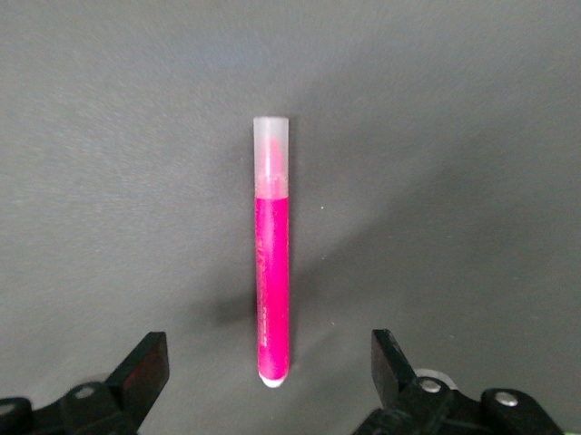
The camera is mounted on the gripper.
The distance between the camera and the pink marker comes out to 0.163 metres.
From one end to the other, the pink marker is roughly 0.140 metres.
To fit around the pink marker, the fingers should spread 0.016 metres.
